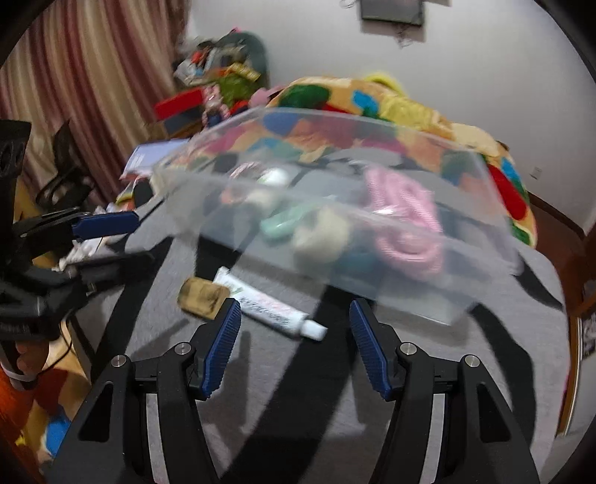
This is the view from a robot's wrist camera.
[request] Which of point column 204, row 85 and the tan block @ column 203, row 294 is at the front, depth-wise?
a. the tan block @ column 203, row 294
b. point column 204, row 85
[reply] a
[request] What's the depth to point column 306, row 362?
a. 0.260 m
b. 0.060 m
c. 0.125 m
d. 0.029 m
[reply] c
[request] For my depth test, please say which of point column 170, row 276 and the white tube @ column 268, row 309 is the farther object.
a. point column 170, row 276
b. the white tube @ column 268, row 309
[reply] a
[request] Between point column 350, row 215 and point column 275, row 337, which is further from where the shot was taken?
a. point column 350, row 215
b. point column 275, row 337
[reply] b
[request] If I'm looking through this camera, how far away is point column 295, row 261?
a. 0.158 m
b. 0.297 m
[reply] a
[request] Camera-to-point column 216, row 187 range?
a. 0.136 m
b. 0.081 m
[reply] a
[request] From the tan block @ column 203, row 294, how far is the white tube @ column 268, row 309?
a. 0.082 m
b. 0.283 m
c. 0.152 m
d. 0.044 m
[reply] d
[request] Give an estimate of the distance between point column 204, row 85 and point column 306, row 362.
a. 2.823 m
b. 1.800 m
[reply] b
